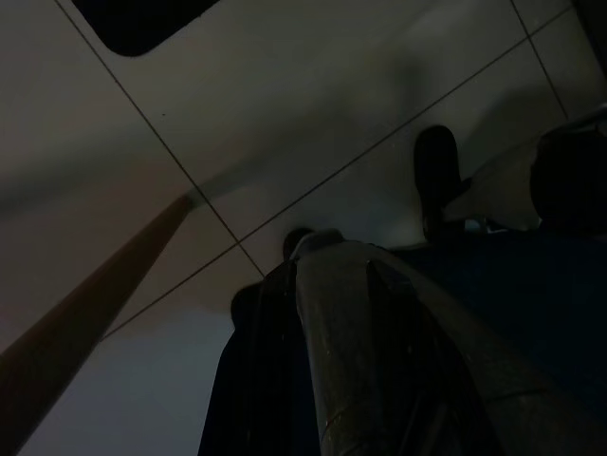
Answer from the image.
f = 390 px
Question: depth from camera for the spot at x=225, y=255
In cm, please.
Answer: 60.1 cm.

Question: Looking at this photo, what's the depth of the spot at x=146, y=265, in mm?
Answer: 370 mm.

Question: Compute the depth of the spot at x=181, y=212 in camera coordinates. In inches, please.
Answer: 21.0 in.

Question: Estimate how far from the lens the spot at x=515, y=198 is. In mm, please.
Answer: 384 mm.

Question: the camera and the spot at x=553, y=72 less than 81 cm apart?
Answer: Yes.

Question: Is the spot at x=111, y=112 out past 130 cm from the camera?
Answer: No.

